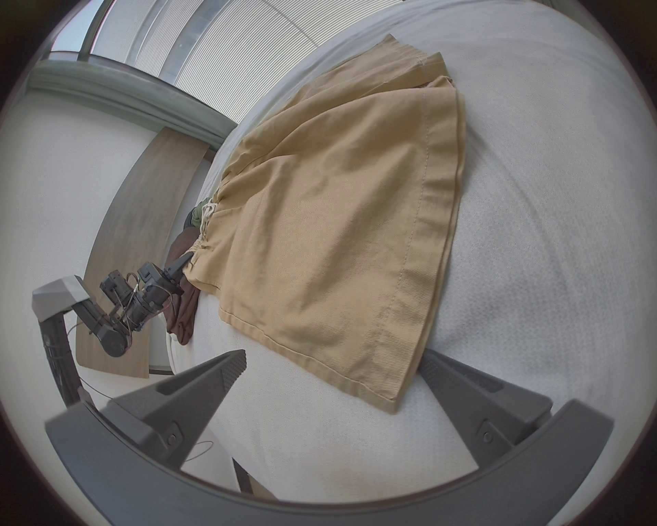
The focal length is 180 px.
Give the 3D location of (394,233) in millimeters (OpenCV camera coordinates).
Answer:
(39, -18, 100)

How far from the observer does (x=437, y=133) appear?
3.39 inches

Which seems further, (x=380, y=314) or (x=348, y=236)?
(x=348, y=236)

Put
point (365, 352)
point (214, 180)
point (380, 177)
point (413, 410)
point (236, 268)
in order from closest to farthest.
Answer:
point (413, 410) < point (365, 352) < point (380, 177) < point (236, 268) < point (214, 180)

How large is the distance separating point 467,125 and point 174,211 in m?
1.229

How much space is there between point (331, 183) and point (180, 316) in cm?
43.9

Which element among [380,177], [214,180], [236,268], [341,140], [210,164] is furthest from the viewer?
[210,164]

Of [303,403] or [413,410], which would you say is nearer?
[413,410]

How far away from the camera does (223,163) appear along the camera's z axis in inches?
24.28

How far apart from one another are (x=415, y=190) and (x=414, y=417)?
0.125 meters

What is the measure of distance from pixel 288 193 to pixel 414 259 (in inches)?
5.68

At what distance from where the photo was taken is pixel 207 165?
1.043 metres

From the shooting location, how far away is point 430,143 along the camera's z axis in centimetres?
9.0

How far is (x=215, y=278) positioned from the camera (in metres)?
0.247

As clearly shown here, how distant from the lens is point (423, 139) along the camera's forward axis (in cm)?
9.4

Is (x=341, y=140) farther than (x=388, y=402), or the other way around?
(x=341, y=140)

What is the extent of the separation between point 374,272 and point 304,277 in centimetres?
6.0

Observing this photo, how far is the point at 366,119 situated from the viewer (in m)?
0.113

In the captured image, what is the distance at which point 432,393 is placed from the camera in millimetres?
65

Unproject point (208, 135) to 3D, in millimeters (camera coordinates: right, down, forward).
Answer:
(-845, -903, 938)

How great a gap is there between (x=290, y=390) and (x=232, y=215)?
0.788 feet

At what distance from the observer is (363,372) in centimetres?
9.1

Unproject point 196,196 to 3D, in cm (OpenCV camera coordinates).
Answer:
(-85.0, -43.4, 94.7)
